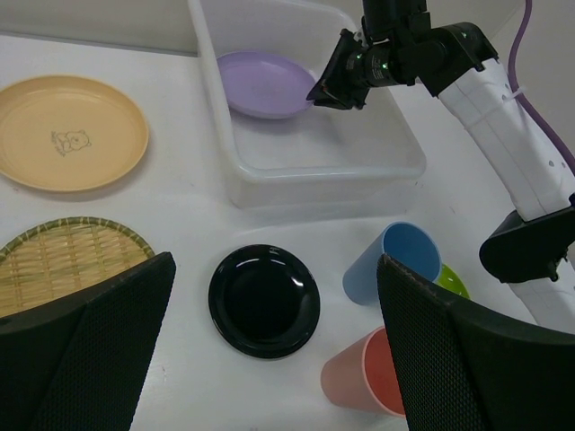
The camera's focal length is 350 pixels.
fingertips to the black plate near (264, 295) under 20 centimeters?
A. Yes
B. No
B.
Is the woven tan plate near (63, 256) to the gripper's left or to its right?
A. left
B. right
A.
Is the blue cup near (404, 241) still farther away than 9 centimeters along the line the tool tip is pointing?
A. Yes
B. No
A.
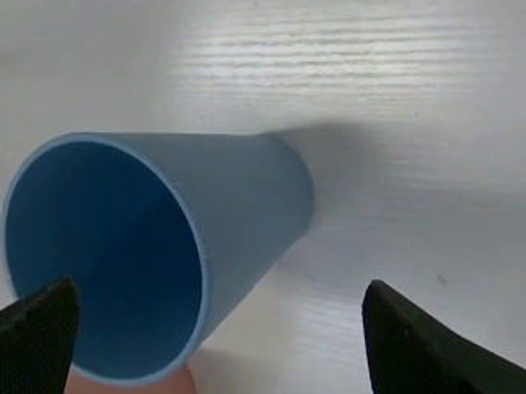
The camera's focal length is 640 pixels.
fingertips to the blue cup near (166, 225) under 33 centimeters?
A. No
B. Yes
B.
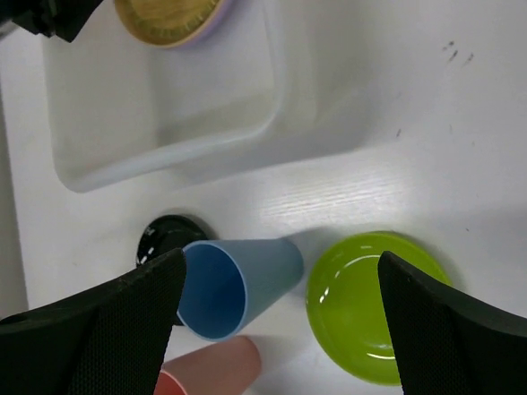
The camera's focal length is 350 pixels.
fingertips to the pink cup near (200, 384) under 40 centimeters?
A. Yes
B. No
A.
